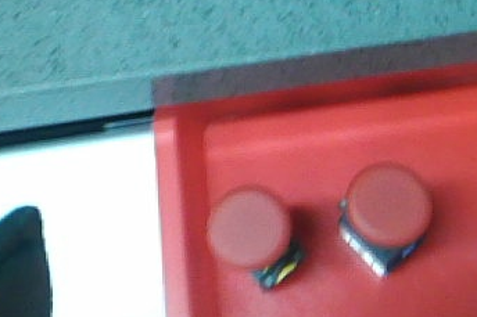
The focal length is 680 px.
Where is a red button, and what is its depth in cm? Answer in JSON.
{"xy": [250, 224], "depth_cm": 30.1}
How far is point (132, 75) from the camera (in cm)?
32.1
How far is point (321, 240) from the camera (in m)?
0.369
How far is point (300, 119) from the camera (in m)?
0.398
